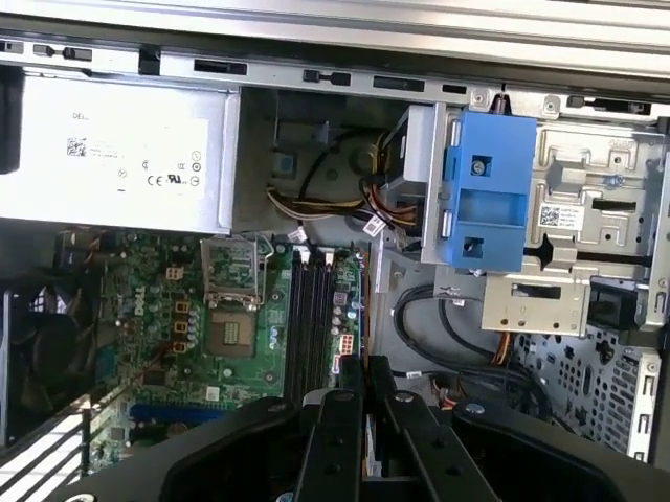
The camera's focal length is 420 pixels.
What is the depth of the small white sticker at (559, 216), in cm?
23.4
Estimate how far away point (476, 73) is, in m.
0.211
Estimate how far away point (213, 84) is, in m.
0.218
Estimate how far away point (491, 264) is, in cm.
22.1
